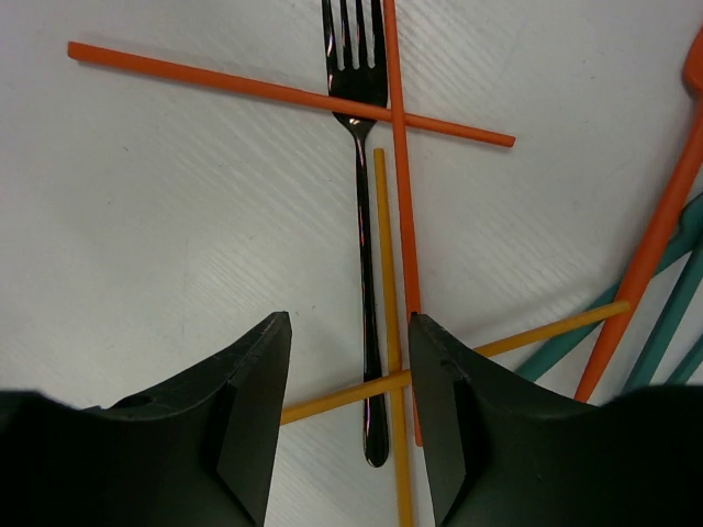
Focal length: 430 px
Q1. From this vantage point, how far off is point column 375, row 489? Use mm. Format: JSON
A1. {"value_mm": 210}

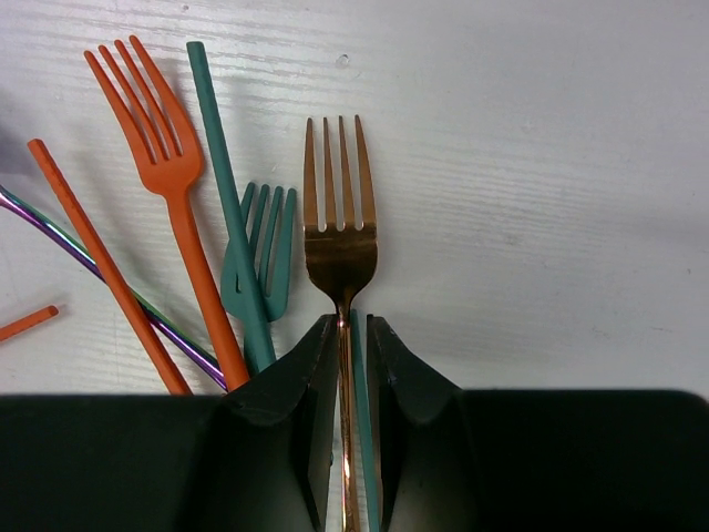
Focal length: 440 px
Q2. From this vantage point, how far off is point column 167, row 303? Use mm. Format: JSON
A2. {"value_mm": 161}

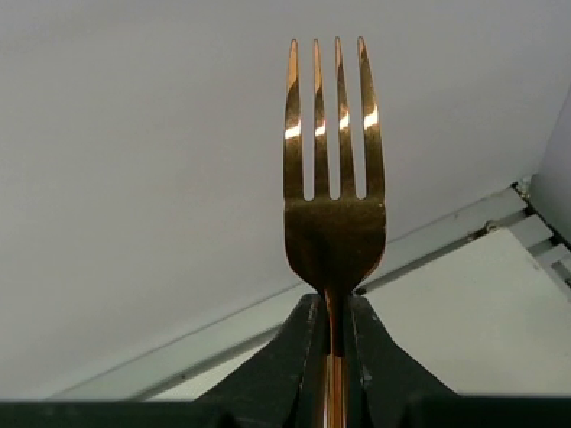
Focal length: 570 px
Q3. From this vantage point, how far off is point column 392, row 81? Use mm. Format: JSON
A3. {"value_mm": 281}

